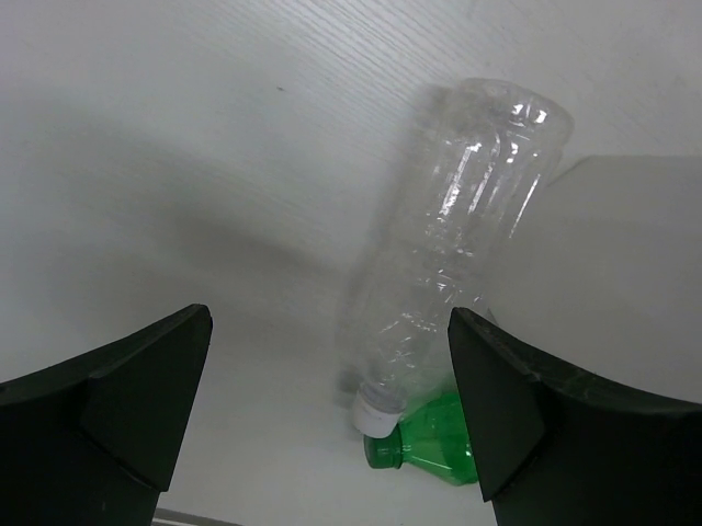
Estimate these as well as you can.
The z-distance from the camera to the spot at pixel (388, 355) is 0.293 m.
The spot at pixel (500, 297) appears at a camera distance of 0.272 m.
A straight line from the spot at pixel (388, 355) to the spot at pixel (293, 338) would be 0.066 m long.
